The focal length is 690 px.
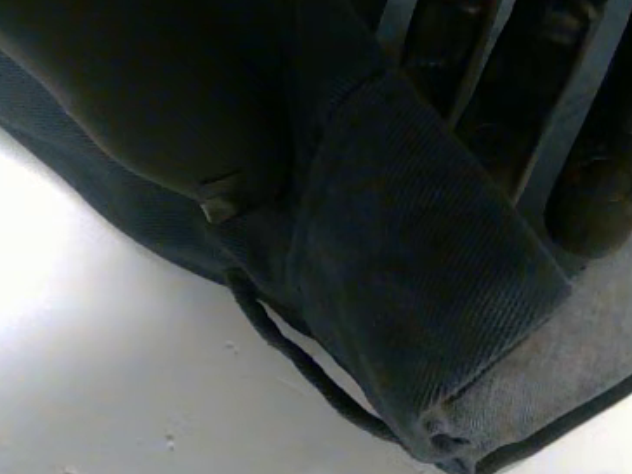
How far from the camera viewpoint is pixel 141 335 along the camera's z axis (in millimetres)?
144

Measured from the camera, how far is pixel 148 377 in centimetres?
14.1

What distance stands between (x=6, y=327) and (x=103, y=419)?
2.7 cm

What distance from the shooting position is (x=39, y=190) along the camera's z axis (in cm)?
15.3

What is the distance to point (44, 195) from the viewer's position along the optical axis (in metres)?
0.15

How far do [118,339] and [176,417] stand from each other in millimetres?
20

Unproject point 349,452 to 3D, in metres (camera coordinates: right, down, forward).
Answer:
(0.007, 0.045, 0.142)

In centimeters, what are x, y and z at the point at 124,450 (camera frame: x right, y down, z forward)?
(-3.6, 4.1, 13.4)

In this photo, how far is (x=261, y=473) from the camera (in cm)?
13.7

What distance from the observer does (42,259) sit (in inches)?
5.77

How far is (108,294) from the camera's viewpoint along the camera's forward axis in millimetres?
146

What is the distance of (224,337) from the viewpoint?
0.484 ft

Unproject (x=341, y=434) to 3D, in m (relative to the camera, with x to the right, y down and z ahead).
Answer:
(0.005, 0.042, 0.144)

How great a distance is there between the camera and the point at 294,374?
147 mm
